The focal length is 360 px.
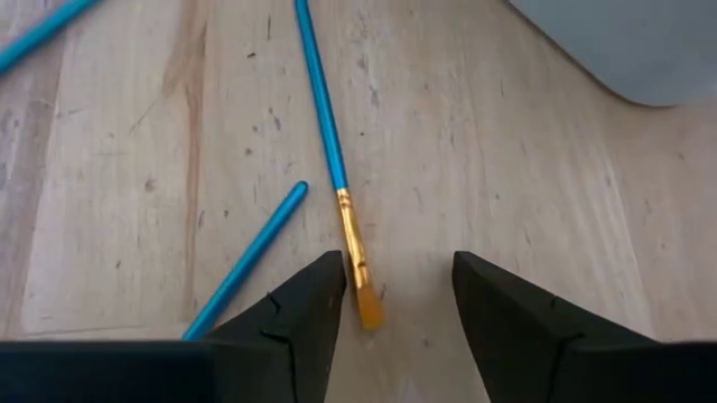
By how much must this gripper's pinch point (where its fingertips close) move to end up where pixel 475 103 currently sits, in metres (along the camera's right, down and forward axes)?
(0.024, -0.049, 0.001)

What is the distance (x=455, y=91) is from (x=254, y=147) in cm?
6.2

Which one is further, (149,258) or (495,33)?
(495,33)

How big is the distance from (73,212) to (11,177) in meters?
0.020

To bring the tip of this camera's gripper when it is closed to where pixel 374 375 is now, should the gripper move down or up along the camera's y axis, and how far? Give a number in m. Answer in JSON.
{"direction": "down", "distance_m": 0.025}

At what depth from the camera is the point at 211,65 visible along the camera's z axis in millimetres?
107

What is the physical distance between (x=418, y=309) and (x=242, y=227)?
0.170 ft

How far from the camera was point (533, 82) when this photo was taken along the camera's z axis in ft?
0.372

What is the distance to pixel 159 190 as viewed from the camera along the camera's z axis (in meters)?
0.098

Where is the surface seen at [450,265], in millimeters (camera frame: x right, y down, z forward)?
(24, 17, 99)

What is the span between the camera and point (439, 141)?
0.107 meters

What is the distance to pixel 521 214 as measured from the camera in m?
0.103

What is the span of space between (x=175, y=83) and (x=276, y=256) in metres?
0.059

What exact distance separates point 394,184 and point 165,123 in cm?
6.7

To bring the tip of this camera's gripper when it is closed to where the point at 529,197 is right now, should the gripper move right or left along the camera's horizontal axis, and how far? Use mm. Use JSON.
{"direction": "right", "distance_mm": 38}

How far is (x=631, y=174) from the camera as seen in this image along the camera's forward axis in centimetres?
10.8

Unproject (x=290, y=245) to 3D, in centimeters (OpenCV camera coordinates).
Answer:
(-1.9, 1.1, 9.7)

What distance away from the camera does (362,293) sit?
9.5 centimetres

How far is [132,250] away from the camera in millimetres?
94

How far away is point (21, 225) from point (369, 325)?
94mm

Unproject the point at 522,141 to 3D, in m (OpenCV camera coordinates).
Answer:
(0.048, -0.019, 0.108)

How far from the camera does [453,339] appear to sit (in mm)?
95

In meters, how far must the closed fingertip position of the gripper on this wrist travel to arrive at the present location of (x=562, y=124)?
0.067
